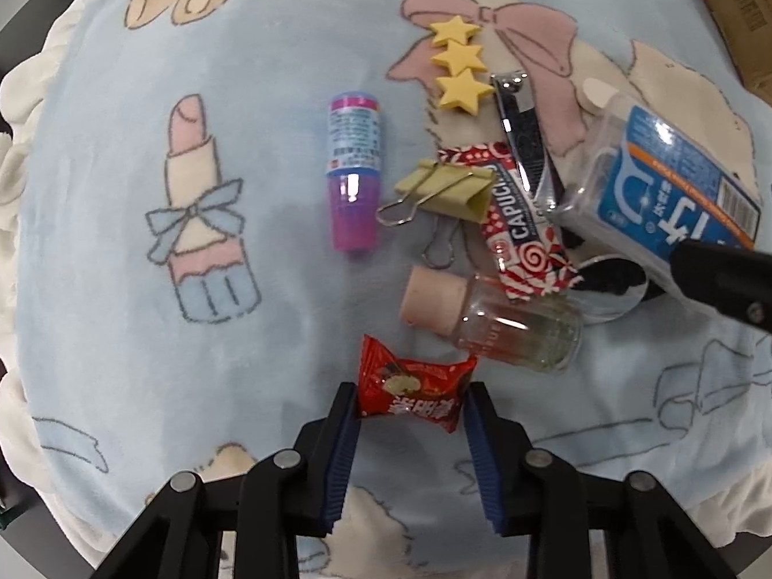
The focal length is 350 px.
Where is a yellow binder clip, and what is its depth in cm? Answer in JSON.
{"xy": [445, 193], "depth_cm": 10.0}
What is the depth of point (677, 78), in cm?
11.8
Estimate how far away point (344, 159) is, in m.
0.10
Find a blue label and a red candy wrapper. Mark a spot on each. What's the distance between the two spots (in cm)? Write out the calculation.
Blue label: at (676, 190), depth ≈ 8.3 cm
Red candy wrapper: at (413, 389), depth ≈ 10.3 cm
Difference across the image ≈ 10.1 cm
Depth difference = 10.3 − 8.3 = 2.0 cm
Straight-line distance = √(difference across the image² + depth difference²) = √(10.1² + 2.0²) = 10.3 cm
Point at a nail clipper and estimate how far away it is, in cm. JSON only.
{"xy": [520, 127], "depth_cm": 10.9}
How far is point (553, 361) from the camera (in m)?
0.11
